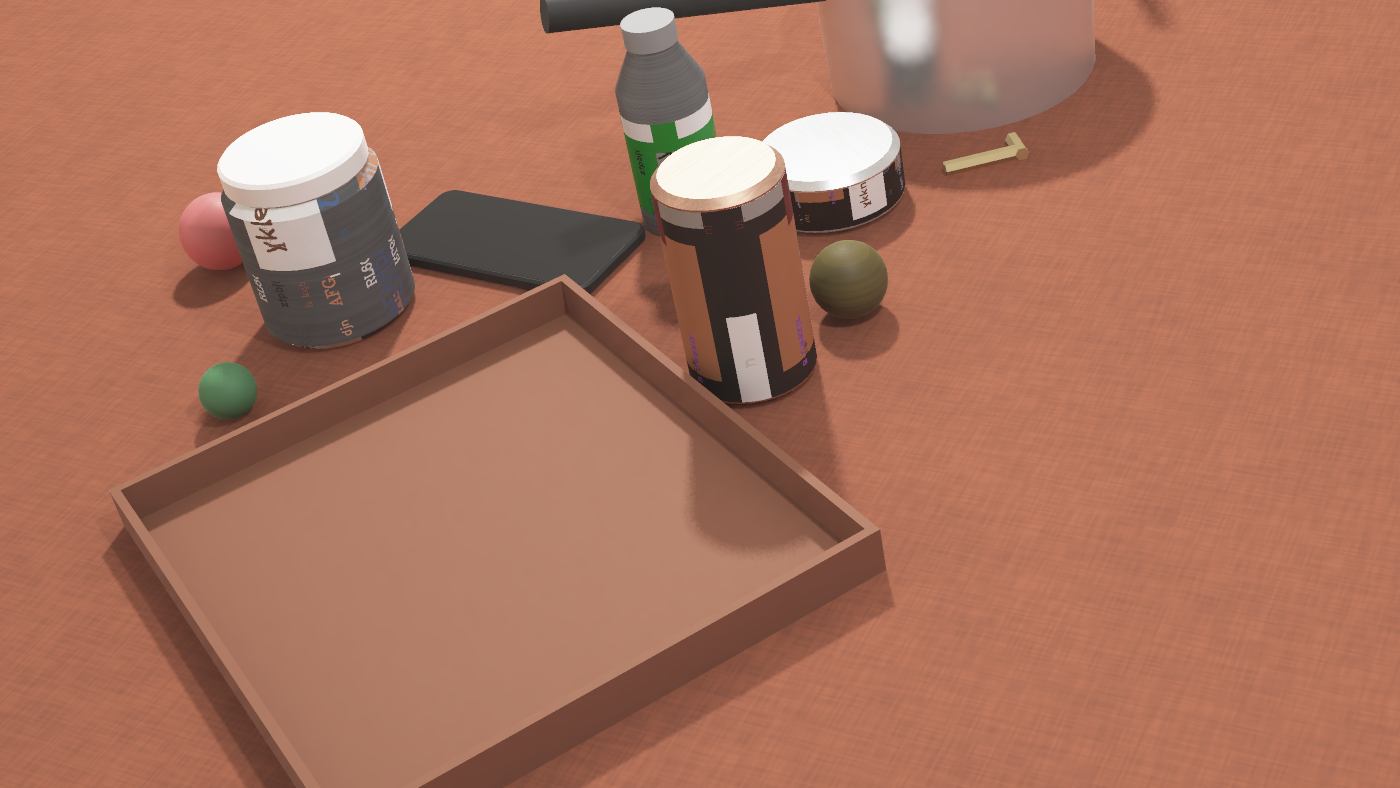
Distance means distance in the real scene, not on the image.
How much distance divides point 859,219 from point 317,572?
365mm

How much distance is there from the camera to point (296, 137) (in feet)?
3.619

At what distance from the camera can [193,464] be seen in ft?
3.360

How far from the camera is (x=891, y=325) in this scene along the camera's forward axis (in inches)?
41.41

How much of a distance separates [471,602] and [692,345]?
0.176m

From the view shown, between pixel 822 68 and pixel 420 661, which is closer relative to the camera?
pixel 420 661

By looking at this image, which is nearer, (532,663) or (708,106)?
(532,663)

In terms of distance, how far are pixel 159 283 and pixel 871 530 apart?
53.6cm

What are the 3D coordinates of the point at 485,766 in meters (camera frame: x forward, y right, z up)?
(0.822, -0.087, -0.152)

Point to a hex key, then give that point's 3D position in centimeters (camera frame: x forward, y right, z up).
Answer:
[988,157], at (116.0, 16.6, 13.6)

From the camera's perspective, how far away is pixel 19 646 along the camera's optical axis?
0.960 metres

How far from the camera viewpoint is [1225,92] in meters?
1.185

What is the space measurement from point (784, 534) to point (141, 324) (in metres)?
0.459

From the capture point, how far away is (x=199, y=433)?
108.0cm

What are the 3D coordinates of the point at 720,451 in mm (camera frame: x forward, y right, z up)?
(985, 10, -28)

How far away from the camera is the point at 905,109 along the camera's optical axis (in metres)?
1.201

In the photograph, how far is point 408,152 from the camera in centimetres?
130.0

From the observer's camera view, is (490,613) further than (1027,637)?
Yes
